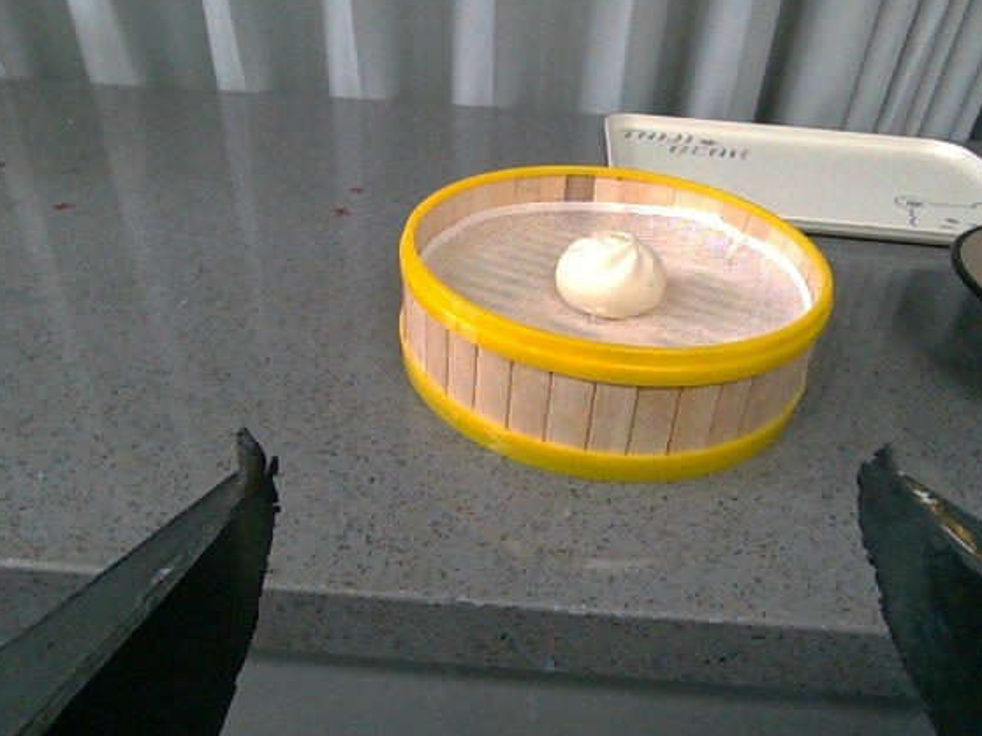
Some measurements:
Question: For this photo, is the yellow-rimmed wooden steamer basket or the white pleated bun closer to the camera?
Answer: the yellow-rimmed wooden steamer basket

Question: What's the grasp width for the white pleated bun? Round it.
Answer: ~2 inches

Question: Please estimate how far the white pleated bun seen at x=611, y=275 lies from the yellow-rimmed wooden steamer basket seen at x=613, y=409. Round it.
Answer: ~4 inches

